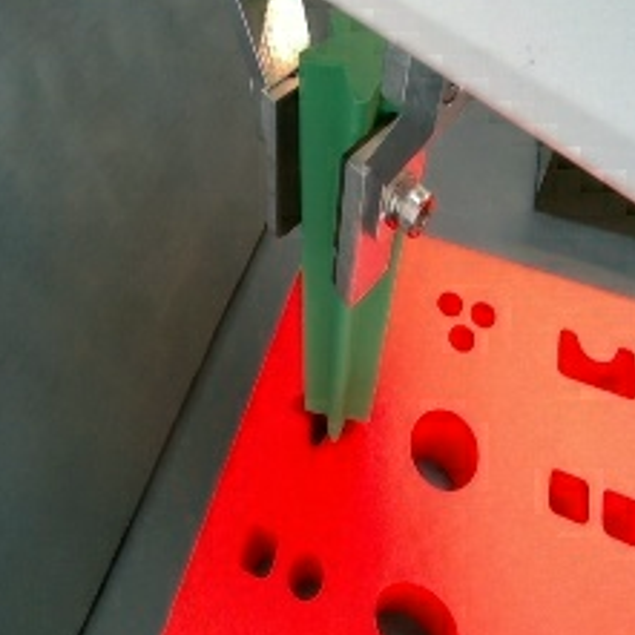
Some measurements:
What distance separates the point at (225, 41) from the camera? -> 37.6 centimetres
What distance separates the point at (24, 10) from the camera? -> 26.8 centimetres
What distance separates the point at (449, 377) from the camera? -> 26.1 centimetres
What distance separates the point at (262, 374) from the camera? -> 26.5 centimetres
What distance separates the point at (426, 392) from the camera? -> 25.7 centimetres
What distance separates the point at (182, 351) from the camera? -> 31.2 centimetres
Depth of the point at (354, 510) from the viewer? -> 22.8 centimetres
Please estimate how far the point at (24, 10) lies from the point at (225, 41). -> 15.2 centimetres
